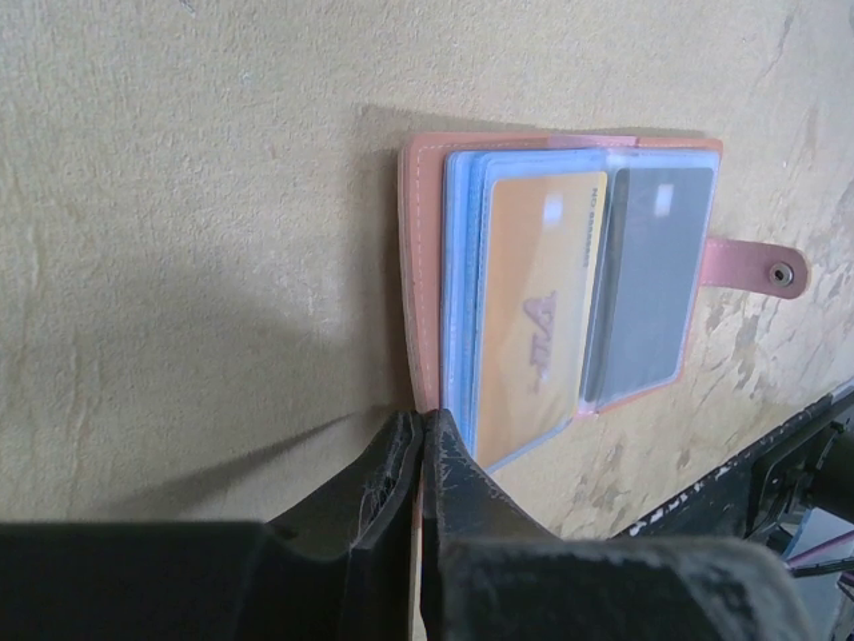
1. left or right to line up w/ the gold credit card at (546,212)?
Right.
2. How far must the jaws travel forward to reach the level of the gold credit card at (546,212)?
1.8 in.
